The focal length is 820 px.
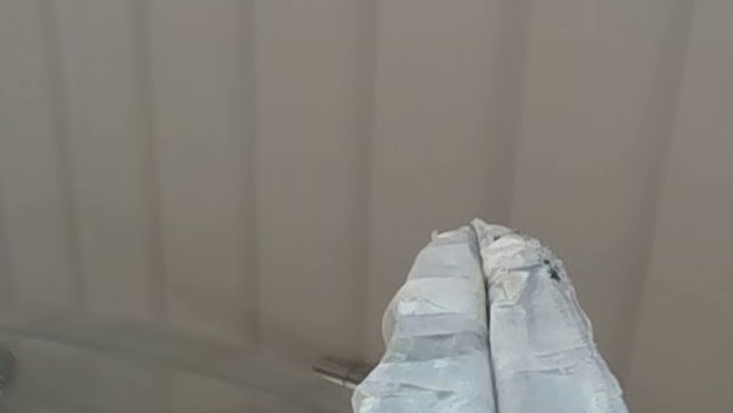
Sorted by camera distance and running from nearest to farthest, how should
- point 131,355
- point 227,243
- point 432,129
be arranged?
point 432,129 < point 227,243 < point 131,355

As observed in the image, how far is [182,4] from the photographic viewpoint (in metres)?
0.47

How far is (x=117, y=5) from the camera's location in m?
0.50

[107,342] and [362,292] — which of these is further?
[107,342]

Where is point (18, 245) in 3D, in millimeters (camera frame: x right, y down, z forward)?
(-250, 30, 602)

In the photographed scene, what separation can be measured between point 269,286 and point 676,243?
240mm

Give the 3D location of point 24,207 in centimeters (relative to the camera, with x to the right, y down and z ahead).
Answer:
(-23.8, 0.2, 58.6)

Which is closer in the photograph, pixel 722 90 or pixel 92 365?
pixel 722 90

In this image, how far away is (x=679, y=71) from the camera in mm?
351

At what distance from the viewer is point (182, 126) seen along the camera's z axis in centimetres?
49.6

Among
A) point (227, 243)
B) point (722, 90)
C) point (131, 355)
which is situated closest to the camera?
point (722, 90)

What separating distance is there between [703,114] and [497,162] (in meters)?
0.10

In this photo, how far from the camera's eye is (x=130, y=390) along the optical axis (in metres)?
0.59

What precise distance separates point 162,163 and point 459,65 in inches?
8.17

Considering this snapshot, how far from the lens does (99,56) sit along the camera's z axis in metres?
0.51

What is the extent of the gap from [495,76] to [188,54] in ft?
0.61

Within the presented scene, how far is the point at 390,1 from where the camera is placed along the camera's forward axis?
1.348ft

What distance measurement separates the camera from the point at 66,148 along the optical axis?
549 mm

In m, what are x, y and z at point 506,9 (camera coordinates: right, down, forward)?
(0.065, -0.090, 0.383)

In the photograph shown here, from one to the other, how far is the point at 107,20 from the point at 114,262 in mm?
156

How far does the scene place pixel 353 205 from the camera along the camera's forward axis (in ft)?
1.48

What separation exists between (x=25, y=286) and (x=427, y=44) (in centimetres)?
37.3

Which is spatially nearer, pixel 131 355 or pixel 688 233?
pixel 688 233
